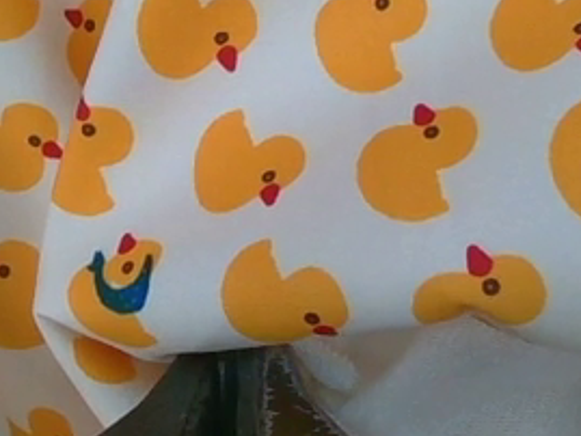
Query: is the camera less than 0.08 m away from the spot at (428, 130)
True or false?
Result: False
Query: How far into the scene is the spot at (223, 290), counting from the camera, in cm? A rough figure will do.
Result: 12 cm.
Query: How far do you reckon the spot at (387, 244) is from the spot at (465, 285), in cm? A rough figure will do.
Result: Best guess: 1 cm.
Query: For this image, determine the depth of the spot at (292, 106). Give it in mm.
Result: The spot at (292, 106) sits about 125 mm away.
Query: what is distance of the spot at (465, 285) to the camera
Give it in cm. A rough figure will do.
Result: Close to 12 cm.
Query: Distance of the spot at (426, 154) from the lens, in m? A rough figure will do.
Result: Estimated at 0.12 m.
